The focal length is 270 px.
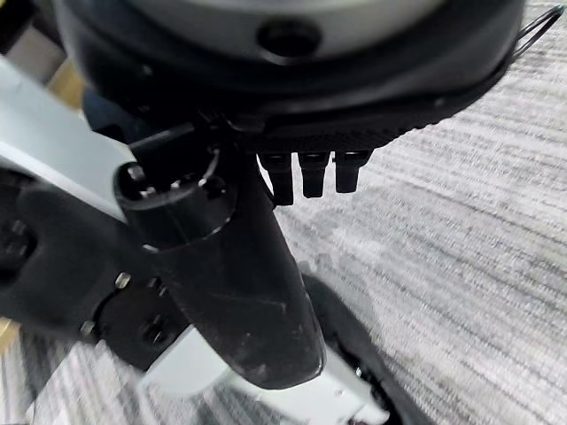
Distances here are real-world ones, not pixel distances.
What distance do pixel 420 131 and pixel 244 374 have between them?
290 millimetres

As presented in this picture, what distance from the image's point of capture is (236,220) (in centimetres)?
6.4

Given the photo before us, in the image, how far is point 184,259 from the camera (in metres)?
0.064

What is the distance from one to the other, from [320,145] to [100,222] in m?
0.081

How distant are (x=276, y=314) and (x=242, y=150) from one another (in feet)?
0.167

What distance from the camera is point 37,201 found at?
0.283 ft

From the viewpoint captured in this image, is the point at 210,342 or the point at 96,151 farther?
the point at 96,151

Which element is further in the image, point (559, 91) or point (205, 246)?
point (559, 91)

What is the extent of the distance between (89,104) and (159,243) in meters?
0.034

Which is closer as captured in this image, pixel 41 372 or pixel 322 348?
pixel 322 348

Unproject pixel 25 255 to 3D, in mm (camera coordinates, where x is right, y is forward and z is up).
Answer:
(-86, 89, -11)

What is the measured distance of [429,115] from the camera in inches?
2.13

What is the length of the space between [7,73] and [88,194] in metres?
0.071

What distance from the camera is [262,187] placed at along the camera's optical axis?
7.4 cm

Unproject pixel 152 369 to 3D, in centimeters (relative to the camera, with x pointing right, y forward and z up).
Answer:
(-5.3, 11.0, -6.1)

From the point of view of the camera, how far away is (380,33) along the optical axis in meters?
0.042

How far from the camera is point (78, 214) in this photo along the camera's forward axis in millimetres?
91

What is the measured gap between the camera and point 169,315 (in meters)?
0.108

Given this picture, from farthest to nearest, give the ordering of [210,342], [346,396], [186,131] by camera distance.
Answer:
[346,396] > [210,342] > [186,131]

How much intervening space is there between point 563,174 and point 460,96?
0.251m

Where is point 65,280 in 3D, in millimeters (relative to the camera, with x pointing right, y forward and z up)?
(-76, 94, -21)

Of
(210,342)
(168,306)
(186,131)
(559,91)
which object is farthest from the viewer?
(559,91)

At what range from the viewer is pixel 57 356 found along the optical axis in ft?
1.411
